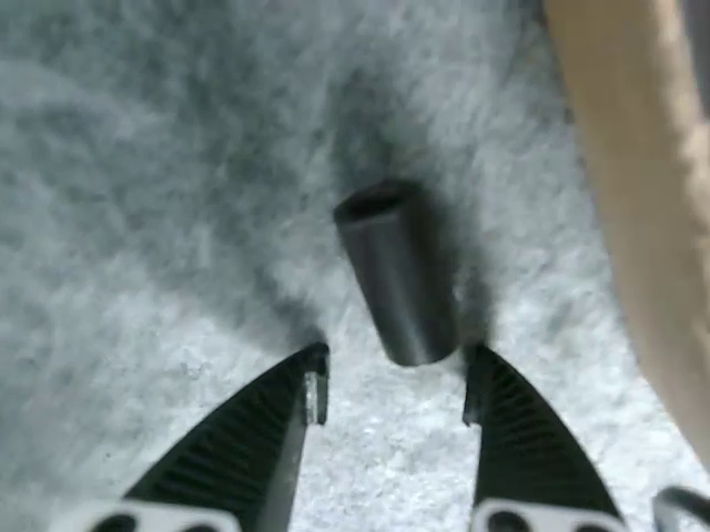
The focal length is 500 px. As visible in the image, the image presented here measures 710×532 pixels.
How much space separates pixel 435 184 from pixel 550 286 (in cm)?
3.5

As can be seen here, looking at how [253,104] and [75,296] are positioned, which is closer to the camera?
[253,104]

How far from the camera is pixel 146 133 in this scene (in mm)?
97

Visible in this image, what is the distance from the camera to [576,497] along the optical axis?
0.085 metres

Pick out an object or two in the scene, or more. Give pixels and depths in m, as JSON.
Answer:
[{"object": "dark cylindrical sleeve", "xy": [394, 272], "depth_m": 0.092}]

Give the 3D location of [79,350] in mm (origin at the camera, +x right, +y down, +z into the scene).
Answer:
(-70, 20, 121)

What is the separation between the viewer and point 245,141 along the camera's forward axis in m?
0.097

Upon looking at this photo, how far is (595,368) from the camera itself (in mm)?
118

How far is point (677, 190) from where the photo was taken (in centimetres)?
5.4

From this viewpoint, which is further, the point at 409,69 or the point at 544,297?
the point at 544,297

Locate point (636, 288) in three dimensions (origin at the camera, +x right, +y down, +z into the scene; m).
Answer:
(0.048, 0.004, 0.090)

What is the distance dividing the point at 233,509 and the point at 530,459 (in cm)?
5.3

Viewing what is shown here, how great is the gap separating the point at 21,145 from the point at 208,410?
0.240ft

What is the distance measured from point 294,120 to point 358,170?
0.61 inches

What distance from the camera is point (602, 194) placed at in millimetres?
91

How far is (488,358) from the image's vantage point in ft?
0.374

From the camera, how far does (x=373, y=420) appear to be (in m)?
0.128
